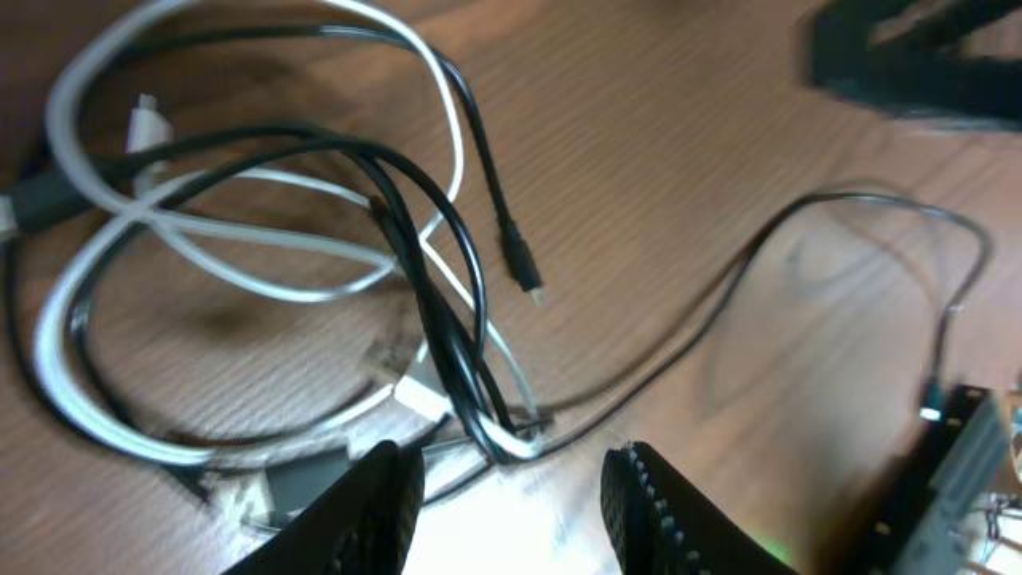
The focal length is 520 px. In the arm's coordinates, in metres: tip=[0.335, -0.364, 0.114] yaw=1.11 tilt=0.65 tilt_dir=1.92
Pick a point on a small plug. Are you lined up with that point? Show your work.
Small plug: at (519, 261)
Going straight down, the gripper lands at: (369, 373)
Error right in the image ≈ 0.061 m
Error up in the image ≈ 0.045 m
Image right, in the arm's axes = (cos(yaw), sin(yaw)) = (cos(1.11), sin(1.11)) = (0.445, 0.896)
Image up, in the arm's axes = (-sin(yaw), cos(yaw)) = (-0.896, 0.445)
Move = error right × image right + error up × image up = 0.061 × (0.445, 0.896) + 0.045 × (-0.896, 0.445) = (-0.013, 0.075) m
Goal = tip + move = (0.335, -0.364) + (-0.013, 0.075) = (0.322, -0.289) m
Length of the move = √((-0.013)² + 0.075²) = 0.076 m
Lined up (within 0.02 m)? 0.076 ≥ 0.02, so no
